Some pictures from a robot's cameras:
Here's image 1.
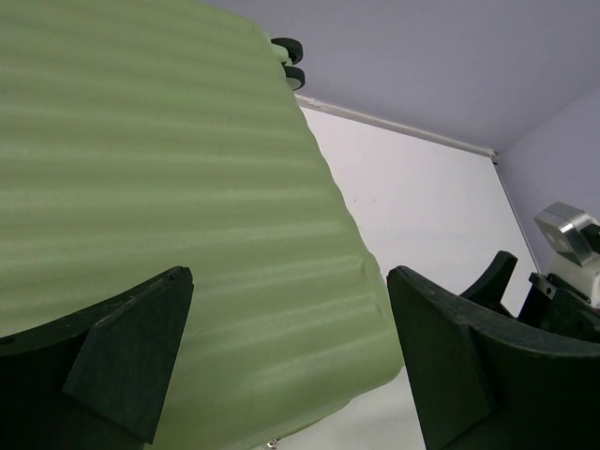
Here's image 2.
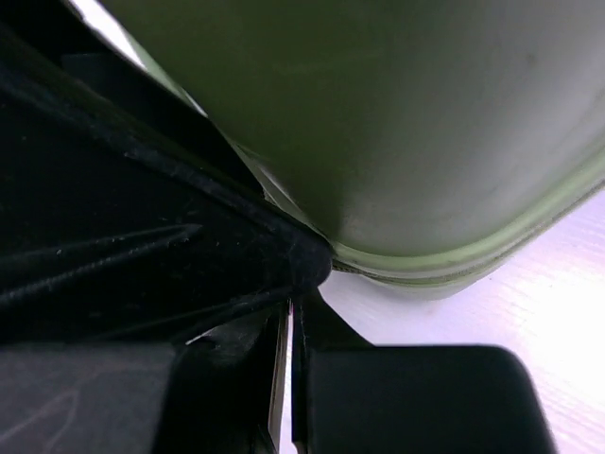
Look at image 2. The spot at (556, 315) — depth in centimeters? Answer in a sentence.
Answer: The camera sees the spot at (556, 315) at a depth of 19.6 centimeters.
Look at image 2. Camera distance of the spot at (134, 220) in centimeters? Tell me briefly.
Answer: The spot at (134, 220) sits 6.9 centimeters from the camera.
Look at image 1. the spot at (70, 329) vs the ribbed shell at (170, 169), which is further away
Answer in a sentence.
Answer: For the spot at (70, 329) versus the ribbed shell at (170, 169), the deeper object is the ribbed shell at (170, 169).
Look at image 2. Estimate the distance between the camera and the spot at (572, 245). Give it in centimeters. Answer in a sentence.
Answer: Measured from the camera, the spot at (572, 245) is 20.1 centimeters away.
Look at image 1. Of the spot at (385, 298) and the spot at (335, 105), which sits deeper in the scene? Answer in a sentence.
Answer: Between the spot at (385, 298) and the spot at (335, 105), the object deeper in the scene is the spot at (335, 105).
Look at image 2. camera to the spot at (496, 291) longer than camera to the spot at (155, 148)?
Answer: yes
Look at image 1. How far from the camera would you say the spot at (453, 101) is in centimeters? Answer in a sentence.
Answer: Looking through the camera, the spot at (453, 101) is about 77.0 centimeters away.
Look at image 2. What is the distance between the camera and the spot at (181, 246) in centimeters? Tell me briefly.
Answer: The camera depth at the spot at (181, 246) is 7.5 centimeters.
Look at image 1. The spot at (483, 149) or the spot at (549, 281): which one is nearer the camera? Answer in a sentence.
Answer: Comparing the spot at (483, 149) and the spot at (549, 281), the smaller distance from the camera belongs to the spot at (549, 281).
